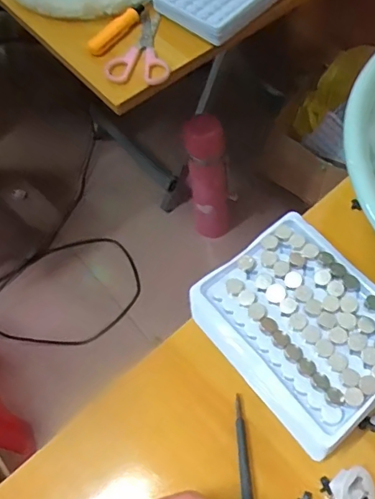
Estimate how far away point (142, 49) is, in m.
0.51
